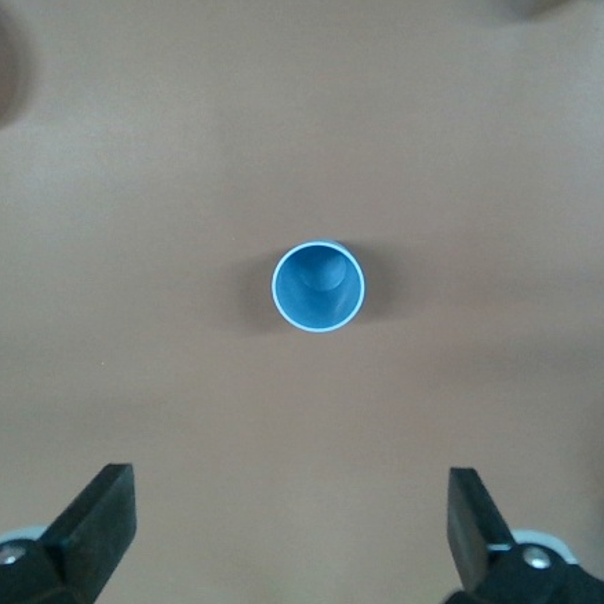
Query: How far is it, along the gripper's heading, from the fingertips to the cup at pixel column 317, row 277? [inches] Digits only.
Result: 15.6
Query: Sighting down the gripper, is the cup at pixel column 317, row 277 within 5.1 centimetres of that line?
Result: Yes.
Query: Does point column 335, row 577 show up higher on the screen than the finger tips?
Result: No.
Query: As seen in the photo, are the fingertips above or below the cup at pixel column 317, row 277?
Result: Below.
